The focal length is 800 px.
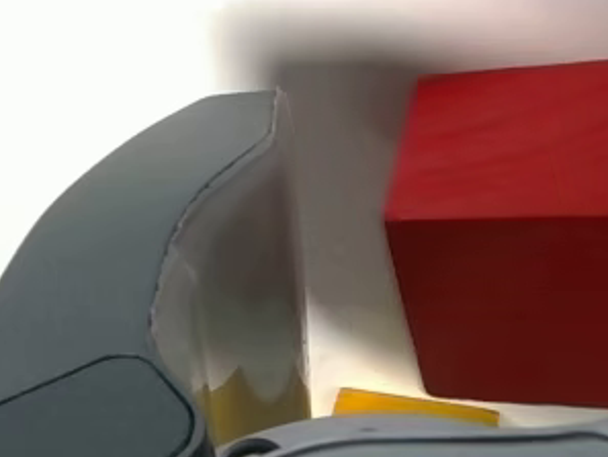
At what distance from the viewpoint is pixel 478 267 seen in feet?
0.382

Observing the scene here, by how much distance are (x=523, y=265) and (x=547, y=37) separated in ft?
0.139

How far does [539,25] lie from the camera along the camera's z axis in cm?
13.1

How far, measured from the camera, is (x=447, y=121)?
129 millimetres

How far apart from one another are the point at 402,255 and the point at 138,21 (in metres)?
0.071

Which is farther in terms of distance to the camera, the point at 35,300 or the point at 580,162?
the point at 580,162

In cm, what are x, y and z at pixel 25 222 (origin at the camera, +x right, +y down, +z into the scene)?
(-7.0, -0.2, 19.9)

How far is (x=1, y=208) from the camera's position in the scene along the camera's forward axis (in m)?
0.198

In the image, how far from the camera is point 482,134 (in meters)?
0.124

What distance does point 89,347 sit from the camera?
0.077 meters

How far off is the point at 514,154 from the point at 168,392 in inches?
2.70

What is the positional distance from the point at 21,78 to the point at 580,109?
114 millimetres

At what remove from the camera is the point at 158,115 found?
16.5cm

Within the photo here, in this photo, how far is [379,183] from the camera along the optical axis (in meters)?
0.162

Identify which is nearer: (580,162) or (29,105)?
(580,162)

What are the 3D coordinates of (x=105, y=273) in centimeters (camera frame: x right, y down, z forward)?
(-2.1, 0.5, 8.5)

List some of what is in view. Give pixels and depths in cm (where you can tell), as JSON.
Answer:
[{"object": "yellow cube", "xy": [414, 402]}, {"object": "red cube", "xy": [545, 230], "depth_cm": 11.0}]
